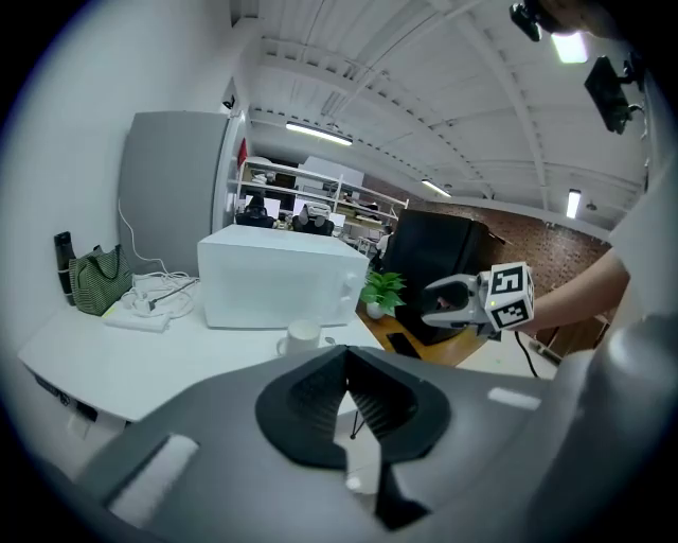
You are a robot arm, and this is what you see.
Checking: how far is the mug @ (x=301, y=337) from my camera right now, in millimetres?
337 mm
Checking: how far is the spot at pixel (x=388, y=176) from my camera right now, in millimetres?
3948 mm
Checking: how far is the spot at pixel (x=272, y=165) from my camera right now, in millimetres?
2704 mm
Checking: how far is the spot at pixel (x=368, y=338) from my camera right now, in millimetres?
507 mm
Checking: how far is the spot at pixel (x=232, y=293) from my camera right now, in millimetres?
358 mm
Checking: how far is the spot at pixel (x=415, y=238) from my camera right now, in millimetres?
621 mm
